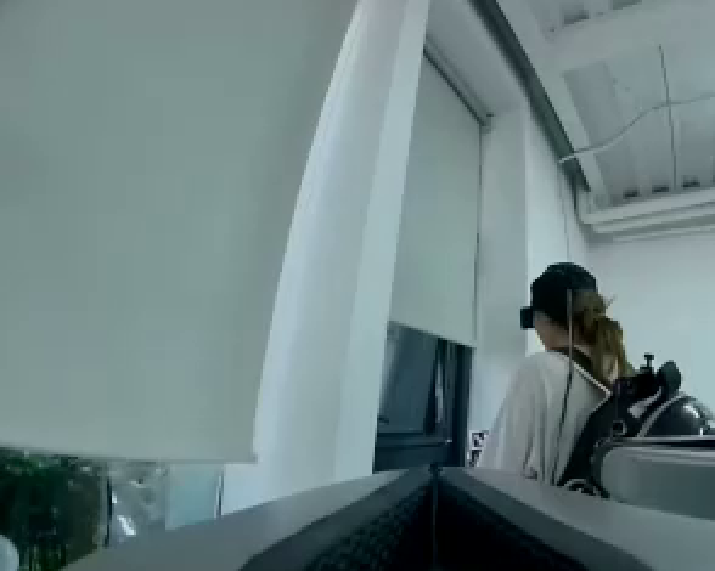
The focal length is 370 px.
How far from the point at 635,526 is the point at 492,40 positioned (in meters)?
1.599

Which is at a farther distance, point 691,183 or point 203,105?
point 691,183

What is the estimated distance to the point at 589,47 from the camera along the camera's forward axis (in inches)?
47.72

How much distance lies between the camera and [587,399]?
2.040 feet

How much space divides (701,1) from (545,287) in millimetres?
1464

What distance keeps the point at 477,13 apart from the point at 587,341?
1.215 m

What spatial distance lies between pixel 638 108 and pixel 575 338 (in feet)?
5.554

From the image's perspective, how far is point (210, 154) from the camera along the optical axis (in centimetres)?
62.6

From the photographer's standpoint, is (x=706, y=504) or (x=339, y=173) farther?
(x=339, y=173)

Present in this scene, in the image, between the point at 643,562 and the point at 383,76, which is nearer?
the point at 643,562

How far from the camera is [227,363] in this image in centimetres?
61.8

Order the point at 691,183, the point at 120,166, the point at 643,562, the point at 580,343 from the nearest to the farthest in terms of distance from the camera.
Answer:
the point at 643,562 → the point at 120,166 → the point at 580,343 → the point at 691,183

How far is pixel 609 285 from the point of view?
2.155 metres

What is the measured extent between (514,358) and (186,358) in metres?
0.983

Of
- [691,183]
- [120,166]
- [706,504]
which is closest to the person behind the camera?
[706,504]

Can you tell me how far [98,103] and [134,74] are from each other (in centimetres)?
8.4

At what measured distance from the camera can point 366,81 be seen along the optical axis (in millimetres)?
820

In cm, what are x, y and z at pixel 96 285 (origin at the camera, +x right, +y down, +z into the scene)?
(-37.2, -0.1, 48.2)

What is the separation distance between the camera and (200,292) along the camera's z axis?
0.598 metres

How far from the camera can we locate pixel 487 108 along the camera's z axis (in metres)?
1.492

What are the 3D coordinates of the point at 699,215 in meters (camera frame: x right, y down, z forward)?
(2.067, -0.453, 1.645)

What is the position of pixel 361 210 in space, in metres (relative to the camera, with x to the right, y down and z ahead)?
(0.005, -0.143, 0.690)

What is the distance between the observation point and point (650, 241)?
2.024 meters
